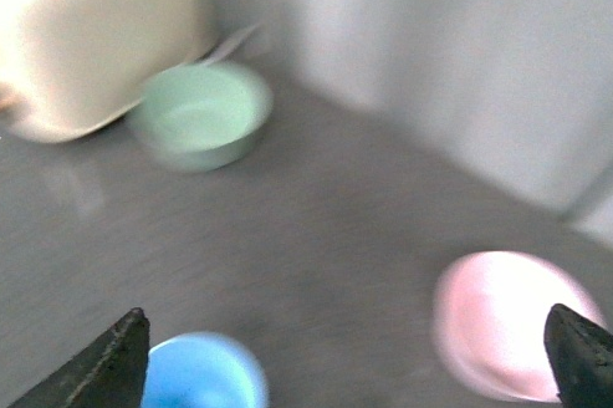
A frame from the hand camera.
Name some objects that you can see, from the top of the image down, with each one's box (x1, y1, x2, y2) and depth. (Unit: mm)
1. green bowl: [129, 62, 272, 172], 530 mm
2. pink cup: [433, 251, 606, 402], 420 mm

